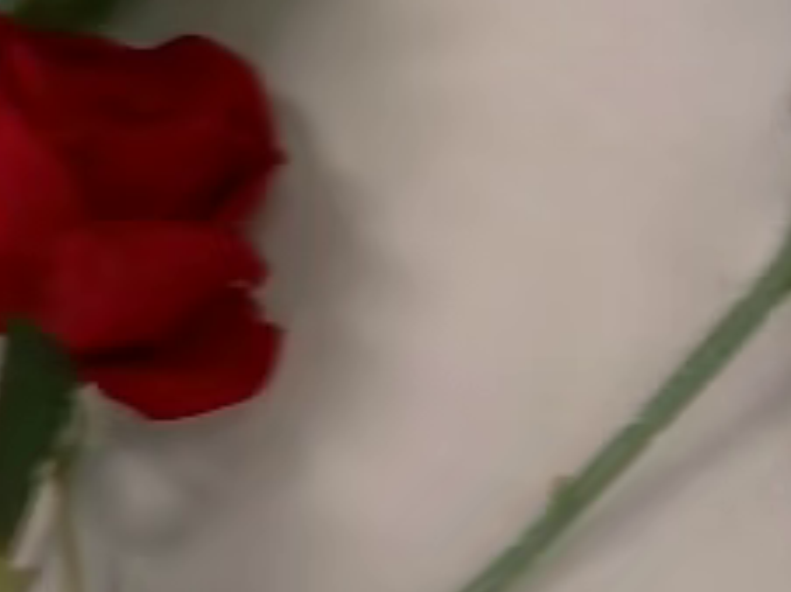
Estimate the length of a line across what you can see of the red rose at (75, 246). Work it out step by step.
True span ≈ 6.7 cm
Endpoints: (75, 36), (75, 362)
Span in the image = 362 − 36 = 326 px
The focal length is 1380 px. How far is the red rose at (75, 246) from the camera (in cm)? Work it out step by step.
Distance = focal length × true span ÷ span in the image = 1380 × 6.7 ÷ 326 = 28.4 cm
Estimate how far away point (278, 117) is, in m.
0.303
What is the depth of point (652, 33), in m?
0.248
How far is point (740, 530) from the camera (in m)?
0.237
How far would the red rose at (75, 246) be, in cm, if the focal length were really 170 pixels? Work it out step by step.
Distance = focal length × true span ÷ span in the image = 170 × 6.7 ÷ 326 = 3.5 cm
